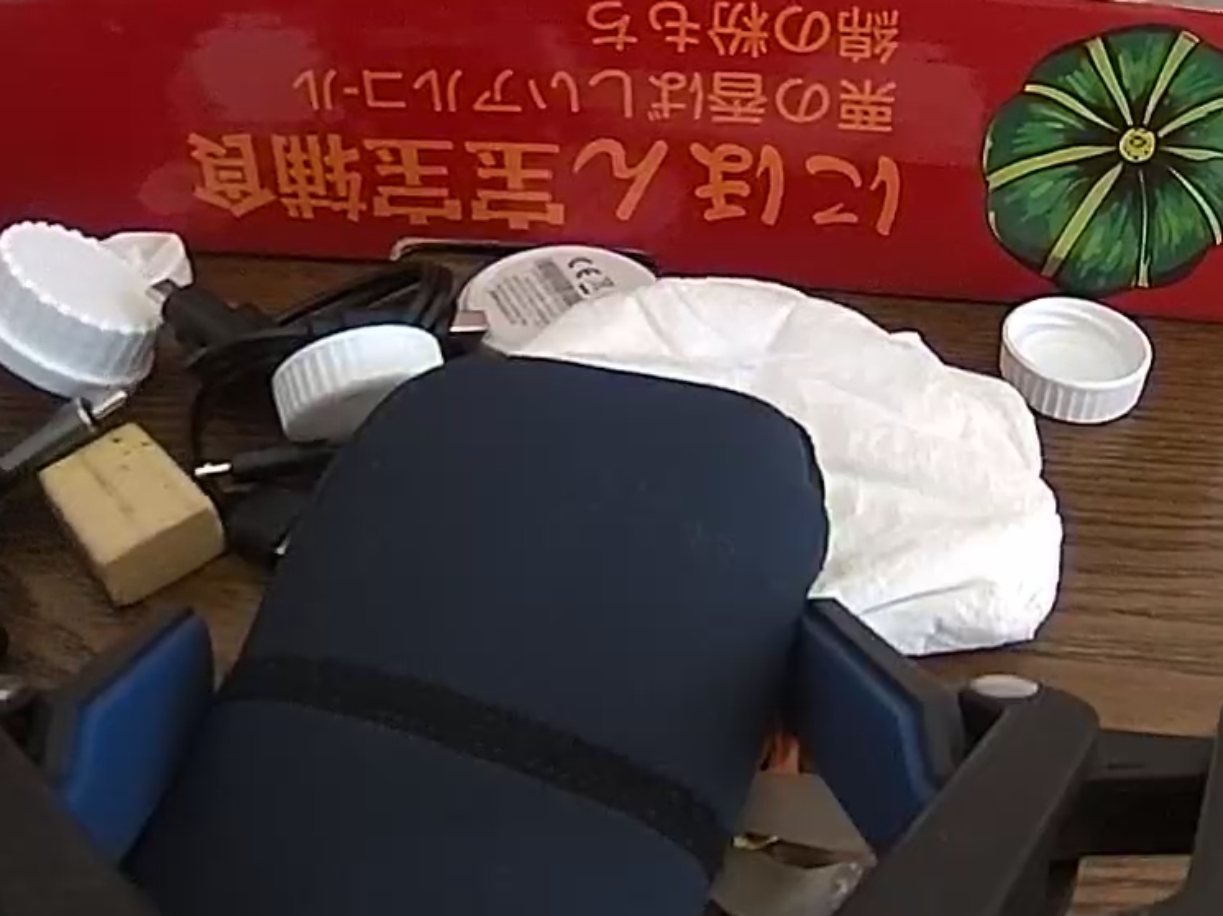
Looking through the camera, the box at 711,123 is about 233mm away.
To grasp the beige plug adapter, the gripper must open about 22mm.
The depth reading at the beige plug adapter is 191mm.
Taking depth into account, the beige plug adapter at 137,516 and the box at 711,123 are 129mm apart.
